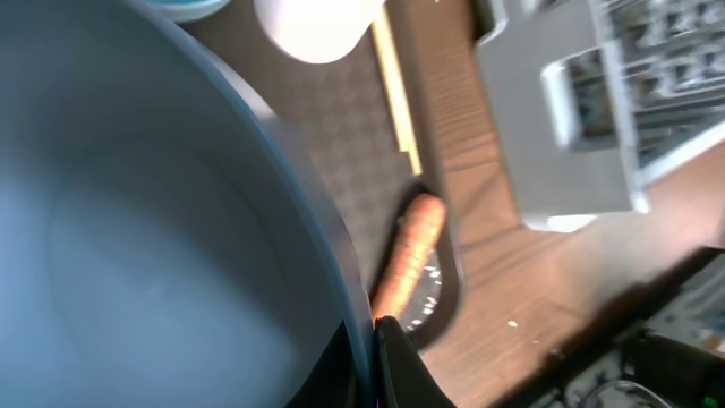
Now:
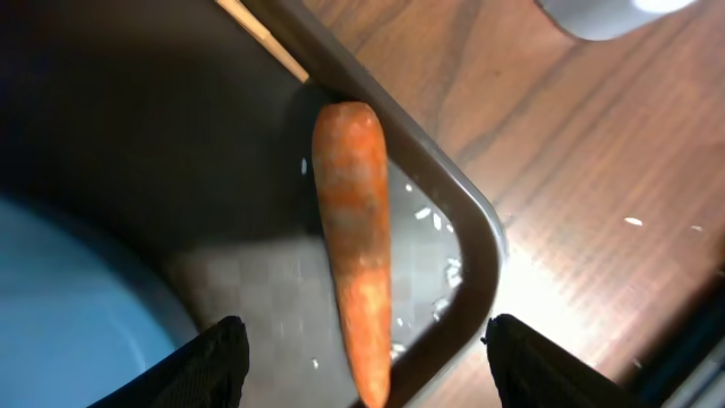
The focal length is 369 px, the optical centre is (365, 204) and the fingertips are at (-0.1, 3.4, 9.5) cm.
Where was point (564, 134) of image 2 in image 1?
[499, 263]
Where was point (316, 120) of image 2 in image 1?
[418, 196]
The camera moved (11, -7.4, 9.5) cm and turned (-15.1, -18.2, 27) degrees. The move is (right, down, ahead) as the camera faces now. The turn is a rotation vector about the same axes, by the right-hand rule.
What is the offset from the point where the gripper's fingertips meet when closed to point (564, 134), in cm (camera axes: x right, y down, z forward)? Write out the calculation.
In image 1: (499, 263)
Lens distortion: small
Without the rotation = (499, 263) rotated by (15.1, 18.2, -27) degrees = (646, 56)
Disparity in x = 646 - 564 = 82 px
Pixels from centre = 646 - 365 = 281 px
Depth = (focal length * move right - pixels from centre * move ahead) / disparity = (369 * 11 - 281 * 9.5) / 82 = (4059 - 2669.5) / 82 = 1389.5 / 82 = 16.9 cm
Right of the camera: about 9.2 cm
Down from the camera: about -3.3 cm
Offset = (right, down, depth) - fingertips = (9.2, -3.3, 16.9) - (-0.1, 3.4, 9.5) = (9.3, -6.7, 7.4) cm
Between the fingers? no
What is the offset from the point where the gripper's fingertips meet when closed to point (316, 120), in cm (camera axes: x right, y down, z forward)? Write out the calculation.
In image 1: (418, 196)
Lens distortion: small
Without the rotation = (418, 196) rotated by (15.1, 18.2, -27) degrees = (514, 35)
Disparity in x = 514 - 316 = 198 px
Pixels from centre = 514 - 365 = 149 px
Depth = (focal length * move right - pixels from centre * move ahead) / disparity = (369 * 11 - 149 * 9.5) / 198 = (4059 - 1415.5) / 198 = 2643.5 / 198 = 13.4 cm
Right of the camera = (x - centre x) * depth / focal length = (316 - 365) * 13.4 / 369 = -1.8 cm
Down from the camera = (y - centre y) * depth / focal length = (120 - 204) * 13.4 / 369 = -3.1 cm
Offset = (right, down, depth) - fingertips = (-1.8, -3.1, 13.4) - (-0.1, 3.4, 9.5) = (-1.7, -6.5, 3.9) cm
Between the fingers? no
